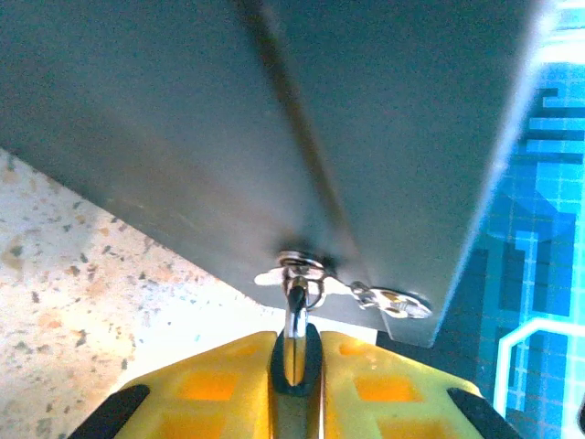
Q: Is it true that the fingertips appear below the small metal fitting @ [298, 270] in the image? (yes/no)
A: yes
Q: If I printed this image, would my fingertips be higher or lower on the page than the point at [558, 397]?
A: higher
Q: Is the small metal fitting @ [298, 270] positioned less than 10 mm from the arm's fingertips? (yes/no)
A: no
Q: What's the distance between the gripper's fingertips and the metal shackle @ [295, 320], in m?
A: 0.022 m
